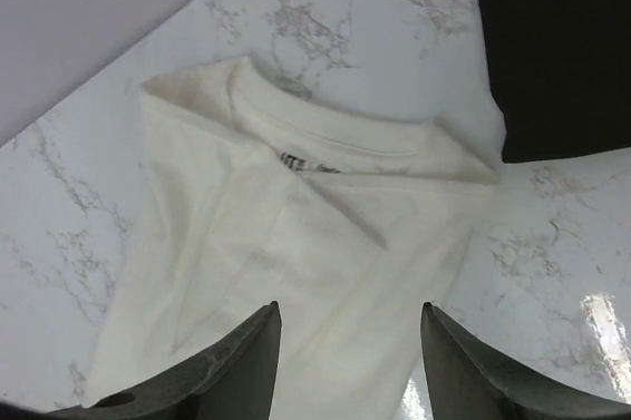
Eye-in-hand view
Going 8.7 cm along the direction the fingers point: short of the white cloth at <350, 237> still?
A. No
B. Yes
-> B. Yes
